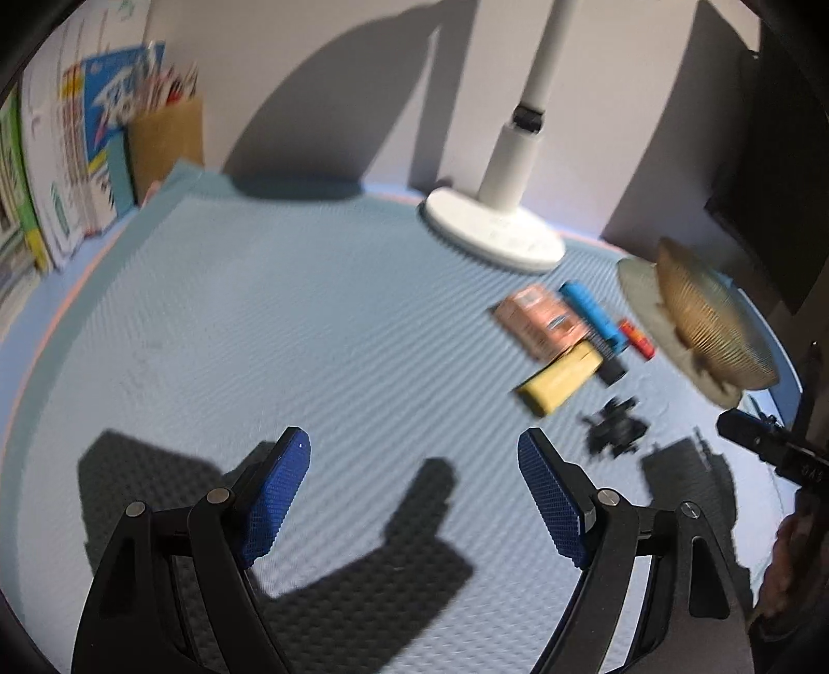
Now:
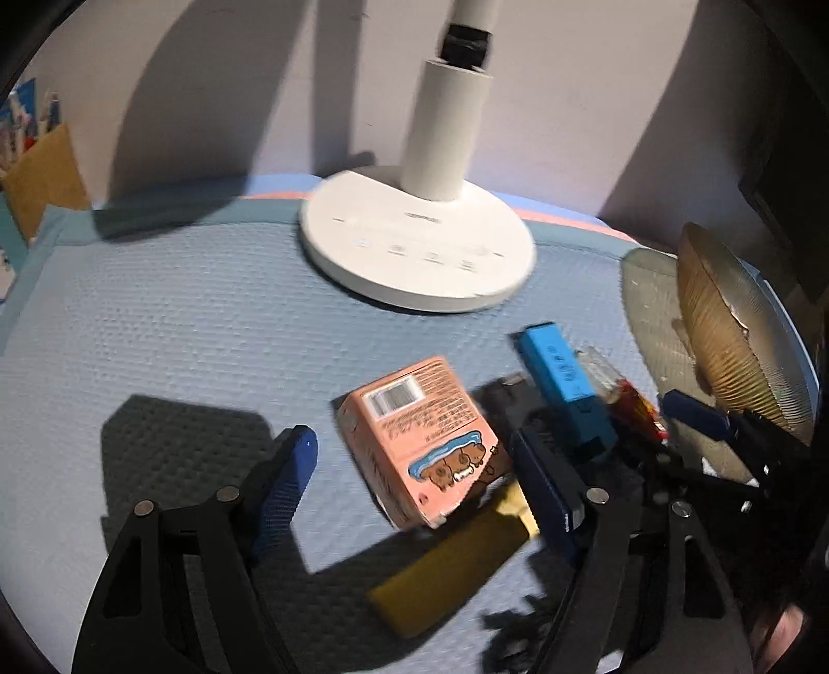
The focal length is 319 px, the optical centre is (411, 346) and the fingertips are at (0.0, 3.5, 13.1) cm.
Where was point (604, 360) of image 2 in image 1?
[611, 308]
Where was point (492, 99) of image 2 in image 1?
[540, 154]
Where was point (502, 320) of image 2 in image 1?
[550, 281]
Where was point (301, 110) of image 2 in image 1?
[408, 142]
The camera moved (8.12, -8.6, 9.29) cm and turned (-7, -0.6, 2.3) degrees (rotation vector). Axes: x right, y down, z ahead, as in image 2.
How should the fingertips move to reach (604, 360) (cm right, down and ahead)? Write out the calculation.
Same point in image 1: (611, 308)
Lens distortion: too large to triangulate
Depth by eye ≈ 17.5 cm
Right of the camera ≈ 12.3 cm
Down from the camera ≈ 0.9 cm
From the fingertips = (right, down, depth) - fingertips = (12.3, 0.9, 17.5) - (0.0, 3.5, 13.1) = (12.3, -2.6, 4.4) cm
Is that point where the fingertips would close? no
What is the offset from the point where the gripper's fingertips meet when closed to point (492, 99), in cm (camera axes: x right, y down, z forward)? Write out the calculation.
Same point in image 1: (540, 154)
Lens distortion: too large to triangulate
Depth by eye ≈ 20.5 cm
Right of the camera ≈ 6.9 cm
Down from the camera ≈ -21.0 cm
From the fingertips = (right, down, depth) - fingertips = (6.9, -21.0, 20.5) - (0.0, 3.5, 13.1) = (6.9, -24.5, 7.4) cm
Is that point where the fingertips would close? no
